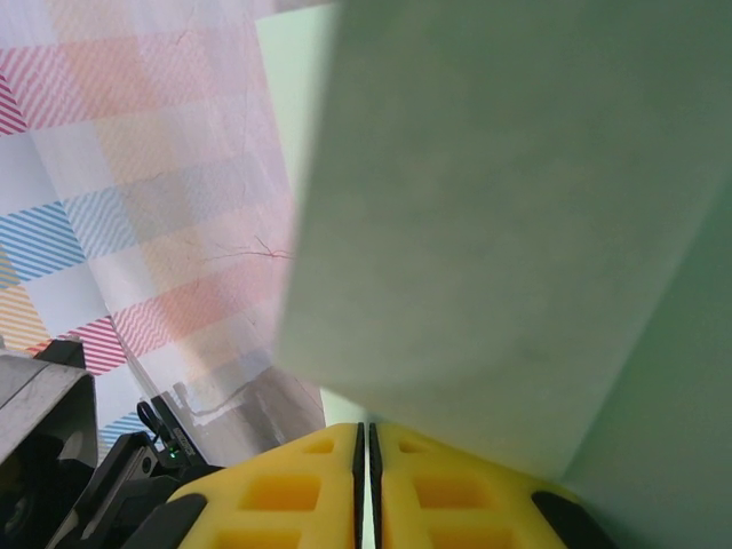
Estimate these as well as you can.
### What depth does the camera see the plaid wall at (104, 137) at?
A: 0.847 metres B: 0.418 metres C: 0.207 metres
C

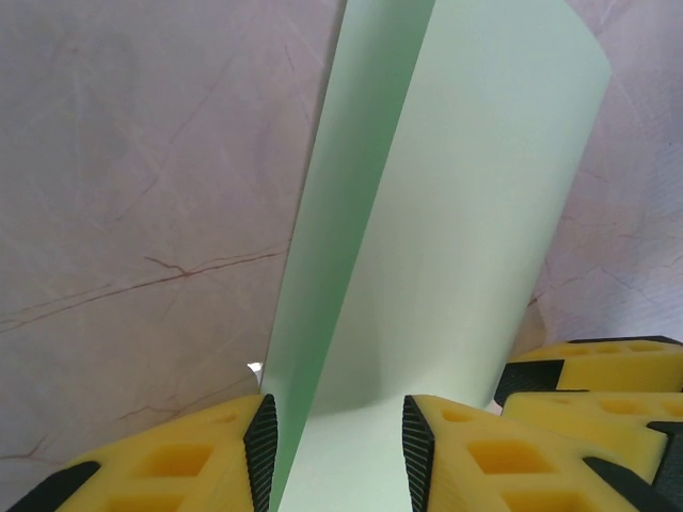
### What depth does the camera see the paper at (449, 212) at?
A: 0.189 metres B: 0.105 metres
B

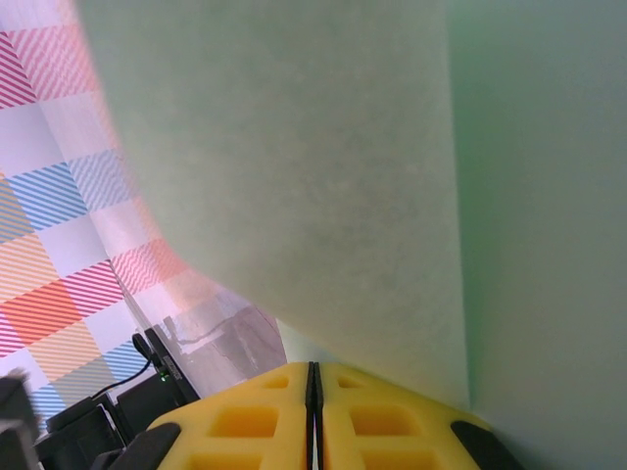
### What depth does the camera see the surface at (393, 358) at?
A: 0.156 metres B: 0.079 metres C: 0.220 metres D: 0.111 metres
B

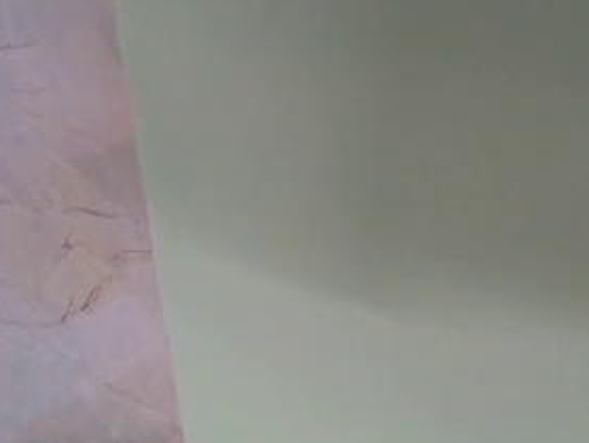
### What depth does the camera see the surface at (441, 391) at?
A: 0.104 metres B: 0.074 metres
A

